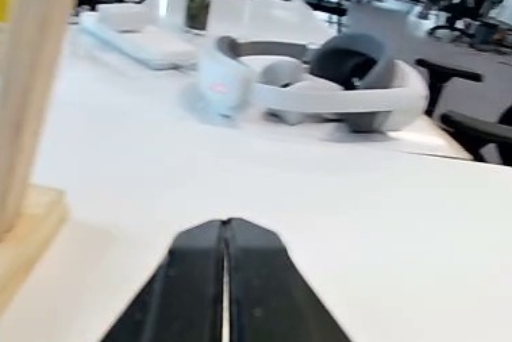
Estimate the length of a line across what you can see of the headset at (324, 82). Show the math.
Real size: about 28.8 cm
Endpoints: (199, 82), (424, 82)
Size in pixels = 424 - 199 = 225 px
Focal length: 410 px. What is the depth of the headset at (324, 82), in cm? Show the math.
Distance = focal length * real size / size in pixels = 410 * 28.8 / 225 = 52.5 cm
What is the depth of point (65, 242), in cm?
29.1
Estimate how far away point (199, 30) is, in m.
0.855
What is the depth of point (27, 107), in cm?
20.1
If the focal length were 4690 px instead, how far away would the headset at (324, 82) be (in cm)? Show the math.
Distance = focal length * real size / size in pixels = 4690 * 28.8 / 225 = 600.3 cm
